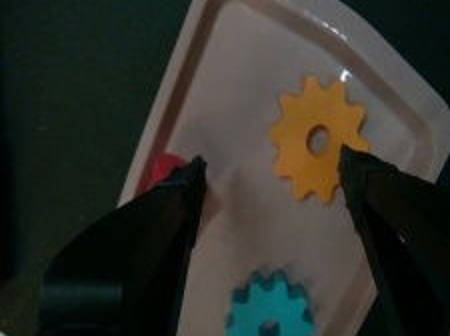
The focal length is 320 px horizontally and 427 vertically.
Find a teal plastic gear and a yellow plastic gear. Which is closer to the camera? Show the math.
Teal plastic gear: pixel (269, 327), depth ≈ 19.3 cm
Yellow plastic gear: pixel (317, 111), depth ≈ 16.0 cm
Compare the depths: 16.0 < 19.3
Closer to the camera: yellow plastic gear
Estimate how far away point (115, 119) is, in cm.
17.1
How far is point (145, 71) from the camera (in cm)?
16.6
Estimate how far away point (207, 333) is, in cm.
19.5
